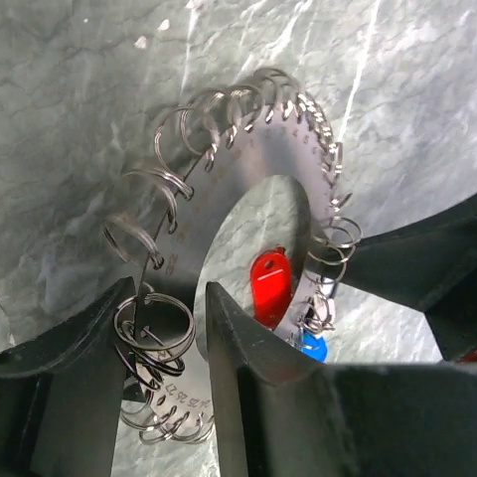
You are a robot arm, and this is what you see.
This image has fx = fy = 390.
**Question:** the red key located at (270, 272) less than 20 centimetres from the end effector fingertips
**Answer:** Yep

